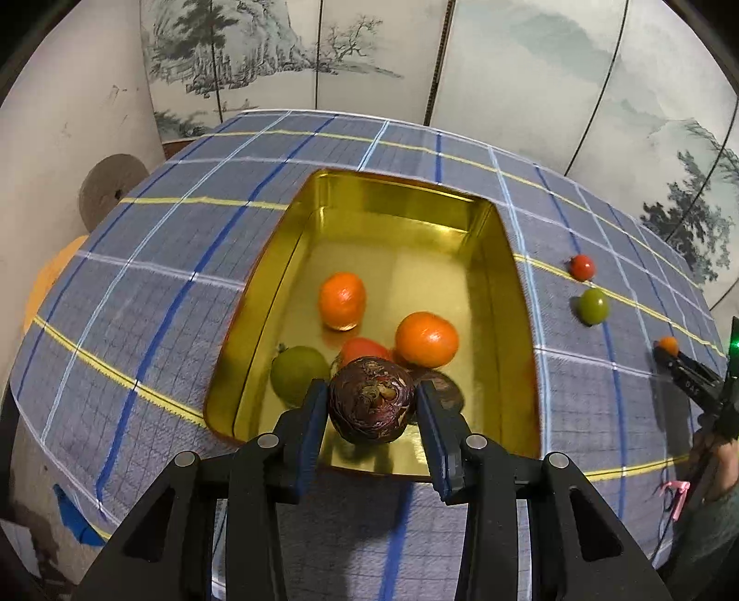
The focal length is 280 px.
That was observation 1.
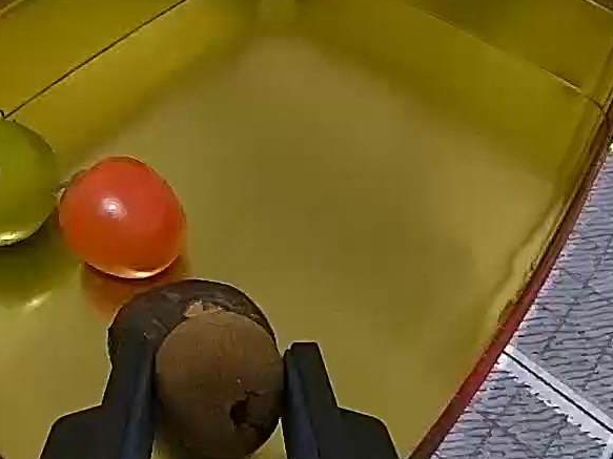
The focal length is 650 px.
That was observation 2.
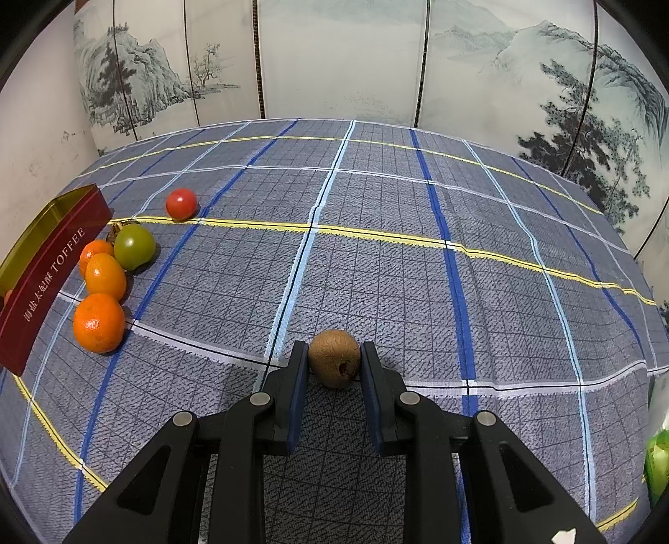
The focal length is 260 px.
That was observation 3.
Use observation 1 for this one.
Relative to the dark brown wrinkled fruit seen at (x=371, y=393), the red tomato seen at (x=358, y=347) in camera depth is farther.
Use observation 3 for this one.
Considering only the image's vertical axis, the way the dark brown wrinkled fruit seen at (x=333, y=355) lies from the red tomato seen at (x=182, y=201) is down.
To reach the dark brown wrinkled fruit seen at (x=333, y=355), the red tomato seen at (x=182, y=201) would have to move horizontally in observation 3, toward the right.
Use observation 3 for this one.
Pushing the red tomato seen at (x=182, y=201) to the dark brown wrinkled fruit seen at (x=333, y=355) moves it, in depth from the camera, closer
